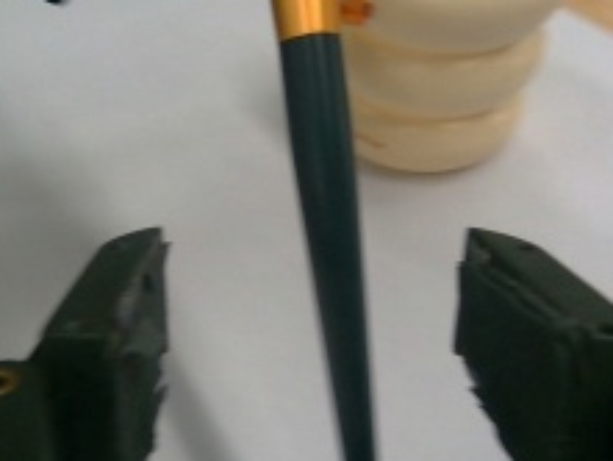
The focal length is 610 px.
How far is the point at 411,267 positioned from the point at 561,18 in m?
0.25

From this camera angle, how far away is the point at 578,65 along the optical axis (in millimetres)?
378

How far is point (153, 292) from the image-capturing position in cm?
9.0

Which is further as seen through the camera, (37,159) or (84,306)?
(37,159)

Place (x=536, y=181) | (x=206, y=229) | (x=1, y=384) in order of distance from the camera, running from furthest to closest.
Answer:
(x=536, y=181), (x=206, y=229), (x=1, y=384)

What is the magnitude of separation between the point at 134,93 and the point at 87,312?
0.30 meters

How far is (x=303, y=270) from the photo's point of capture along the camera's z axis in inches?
10.32

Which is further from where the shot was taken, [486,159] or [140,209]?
[486,159]

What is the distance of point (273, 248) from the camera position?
271 mm

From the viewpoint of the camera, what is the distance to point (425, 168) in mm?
297

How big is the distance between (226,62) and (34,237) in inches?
6.51

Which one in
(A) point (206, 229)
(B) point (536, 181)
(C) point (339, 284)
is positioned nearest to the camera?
(C) point (339, 284)

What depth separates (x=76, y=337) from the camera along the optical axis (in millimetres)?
68

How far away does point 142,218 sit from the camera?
0.920 feet

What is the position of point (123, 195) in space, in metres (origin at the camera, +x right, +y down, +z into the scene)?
(-0.090, -0.017, 0.291)

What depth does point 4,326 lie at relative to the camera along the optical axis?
0.777 ft

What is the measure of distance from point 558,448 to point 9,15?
0.44 m

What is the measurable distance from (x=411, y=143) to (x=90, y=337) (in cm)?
23.6

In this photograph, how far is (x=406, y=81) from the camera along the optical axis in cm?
26.5

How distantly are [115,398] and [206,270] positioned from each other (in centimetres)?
19.2

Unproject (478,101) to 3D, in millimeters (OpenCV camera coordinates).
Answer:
(74, -56, 272)

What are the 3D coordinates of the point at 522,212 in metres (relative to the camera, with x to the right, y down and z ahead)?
(0.100, -0.008, 0.291)

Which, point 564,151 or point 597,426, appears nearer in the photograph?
point 597,426
